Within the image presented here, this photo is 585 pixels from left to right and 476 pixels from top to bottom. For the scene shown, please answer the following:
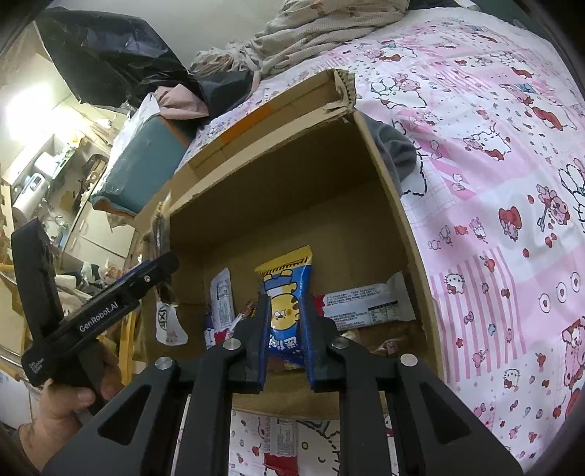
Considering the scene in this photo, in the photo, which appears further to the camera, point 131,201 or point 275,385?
point 131,201

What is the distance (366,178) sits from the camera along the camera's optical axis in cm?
20.3

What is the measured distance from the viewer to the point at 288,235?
0.844 feet

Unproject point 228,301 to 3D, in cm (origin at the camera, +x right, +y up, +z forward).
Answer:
(-6.8, -7.0, 26.6)

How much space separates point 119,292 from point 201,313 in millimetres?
192

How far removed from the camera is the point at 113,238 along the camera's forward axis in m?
2.10

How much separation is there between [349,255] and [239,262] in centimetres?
14.4

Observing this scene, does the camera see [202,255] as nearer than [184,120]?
Yes

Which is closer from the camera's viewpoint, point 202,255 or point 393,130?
point 393,130

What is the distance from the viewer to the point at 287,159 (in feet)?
0.56

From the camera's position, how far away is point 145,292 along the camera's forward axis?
155mm

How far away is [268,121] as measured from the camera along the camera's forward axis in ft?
1.00

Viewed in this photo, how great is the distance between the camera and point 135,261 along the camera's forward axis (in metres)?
2.06

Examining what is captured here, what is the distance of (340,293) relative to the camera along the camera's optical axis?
0.20 metres

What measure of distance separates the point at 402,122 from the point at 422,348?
0.904 feet

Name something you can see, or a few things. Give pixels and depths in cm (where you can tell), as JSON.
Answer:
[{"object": "white wrapped bar", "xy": [366, 302], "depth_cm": 18.2}, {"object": "pink cartoon sheet", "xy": [494, 183]}, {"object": "small white packet", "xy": [223, 297], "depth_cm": 27.2}]

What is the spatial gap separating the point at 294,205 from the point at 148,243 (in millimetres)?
193

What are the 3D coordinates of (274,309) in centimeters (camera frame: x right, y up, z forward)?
(-0.8, -6.1, 20.2)
